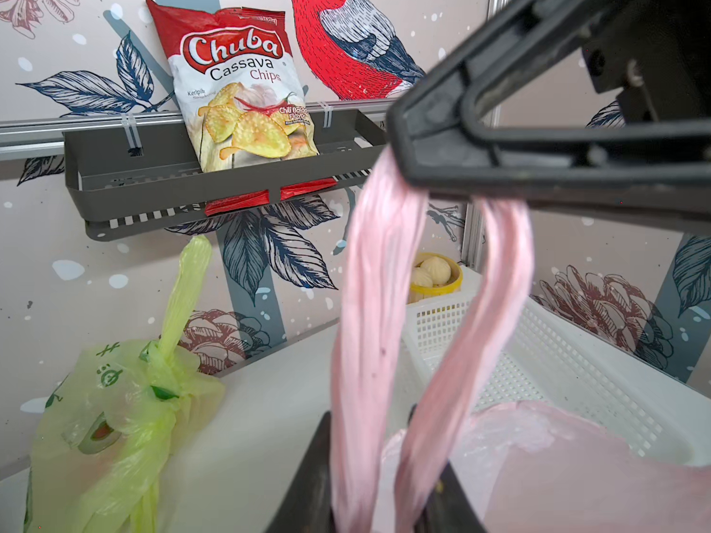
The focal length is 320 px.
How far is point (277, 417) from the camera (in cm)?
51.8
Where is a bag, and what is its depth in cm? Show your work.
Pixel: (134, 398)
Endpoints: (75, 364), (201, 427)
Size in pixels = √((201 - 75)² + (427 - 364)²) = 141 px
Real size ≈ 15.8 cm
Depth = focal length × real size / size in pixels = 320 × 15.8 / 141 = 35.9 cm
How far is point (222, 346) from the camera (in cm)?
62.8
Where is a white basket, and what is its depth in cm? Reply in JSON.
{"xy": [543, 369], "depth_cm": 55.1}
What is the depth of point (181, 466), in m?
0.454
